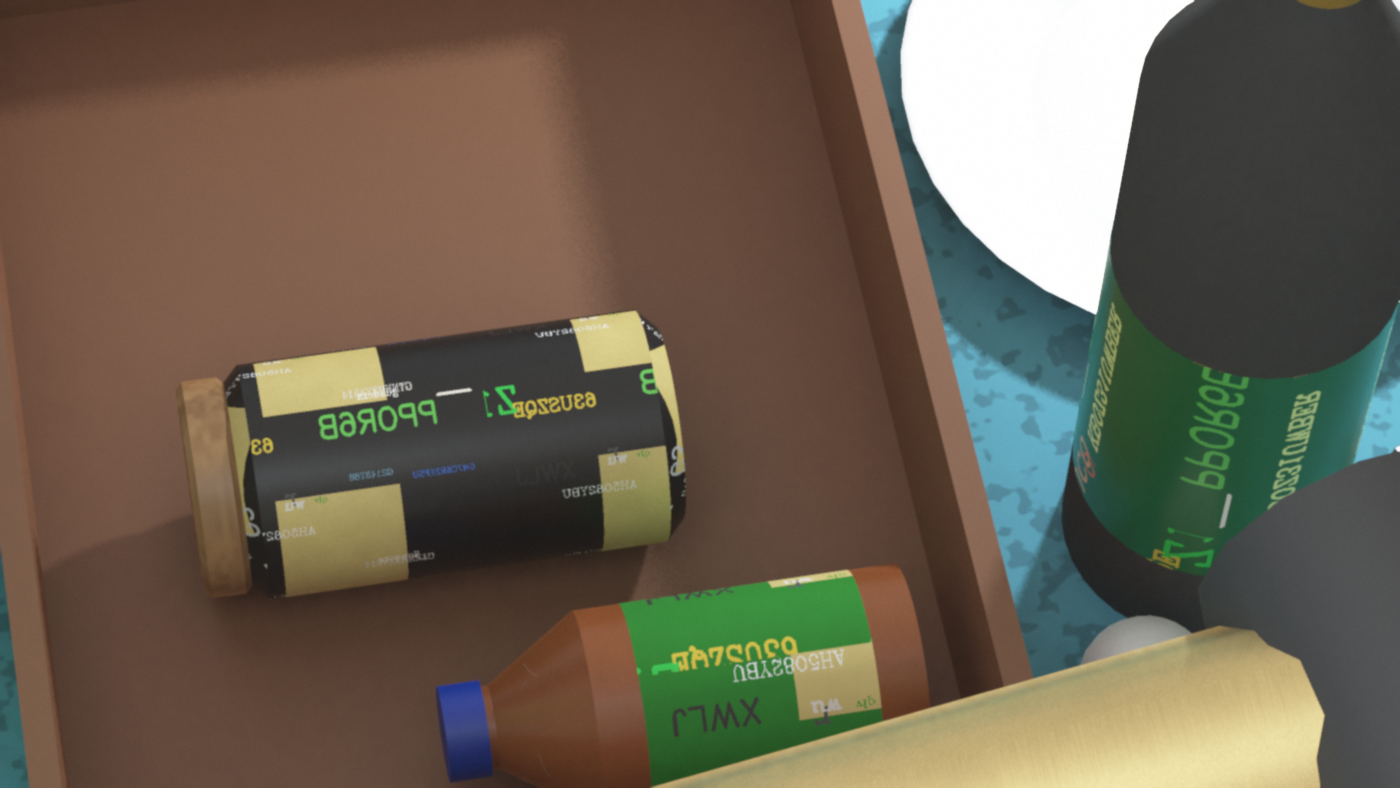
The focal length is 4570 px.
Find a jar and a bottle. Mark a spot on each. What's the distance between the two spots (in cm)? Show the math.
Jar: pixel (433, 456), depth ≈ 141.3 cm
Bottle: pixel (692, 682), depth ≈ 138.1 cm
Difference across the image ≈ 10.5 cm
Depth difference = 141.3 - 138.1 = 3.2 cm
Straight-line distance = √(difference across the image² + depth difference²) = √(10.5² + 3.2²) = 11.0 cm
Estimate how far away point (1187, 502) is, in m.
1.401
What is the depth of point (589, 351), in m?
1.429
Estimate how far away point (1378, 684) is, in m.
0.948
